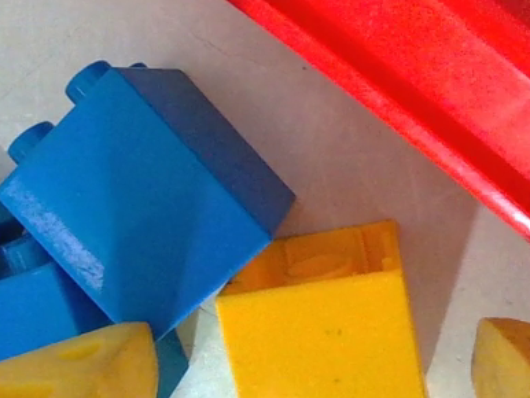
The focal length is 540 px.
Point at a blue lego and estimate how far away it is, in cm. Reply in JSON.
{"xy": [144, 194], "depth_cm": 8.9}
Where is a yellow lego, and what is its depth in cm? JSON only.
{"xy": [316, 323], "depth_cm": 8.8}
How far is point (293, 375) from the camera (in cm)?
9.0
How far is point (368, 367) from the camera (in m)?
0.09
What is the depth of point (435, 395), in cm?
12.0
